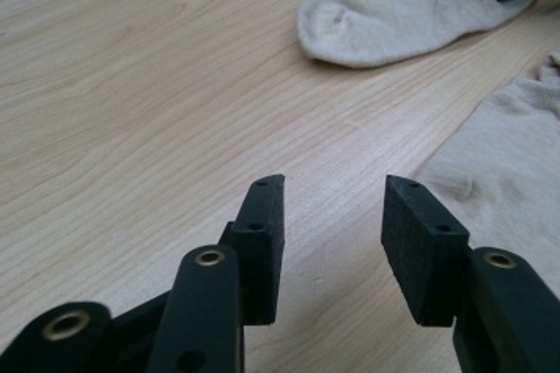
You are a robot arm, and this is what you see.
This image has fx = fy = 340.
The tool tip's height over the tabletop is 3.9 cm.
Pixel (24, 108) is 0.0 cm above the tabletop.
